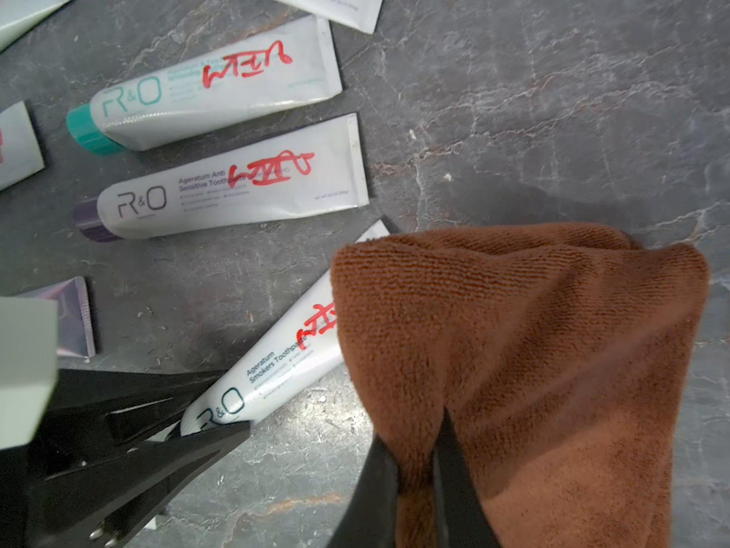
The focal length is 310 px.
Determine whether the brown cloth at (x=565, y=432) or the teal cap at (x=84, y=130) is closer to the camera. the brown cloth
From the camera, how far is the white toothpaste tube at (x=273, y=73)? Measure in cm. 17.1 cm
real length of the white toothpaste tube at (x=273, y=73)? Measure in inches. 6.4 in
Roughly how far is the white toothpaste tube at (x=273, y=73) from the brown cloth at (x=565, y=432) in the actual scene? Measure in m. 0.230 m
